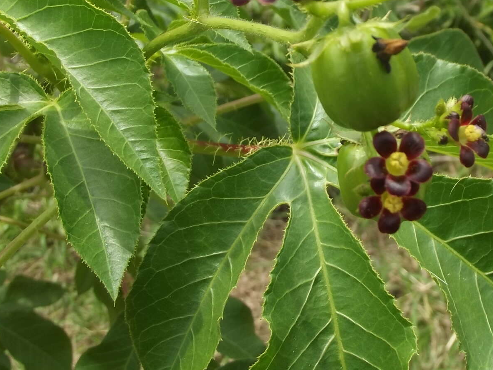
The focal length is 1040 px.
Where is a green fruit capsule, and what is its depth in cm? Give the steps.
Location: (364, 76)
Endpoints: (333, 32), (395, 119)
Apparent size = √((395 - 333)² + (119 - 32)²) = 107 px
Physical size ≈ 1.2 cm
Distance = focal length · physical size / apparent size = 1040 · 1.2 / 107 = 11.7 cm
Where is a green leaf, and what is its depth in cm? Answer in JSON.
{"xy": [92, 66], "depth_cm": 13.0}
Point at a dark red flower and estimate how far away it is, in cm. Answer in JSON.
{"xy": [468, 132], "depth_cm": 13.4}
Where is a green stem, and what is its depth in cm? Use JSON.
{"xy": [1, 259], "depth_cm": 14.7}
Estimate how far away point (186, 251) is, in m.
0.140
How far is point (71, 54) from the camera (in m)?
0.131
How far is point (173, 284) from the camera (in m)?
0.140
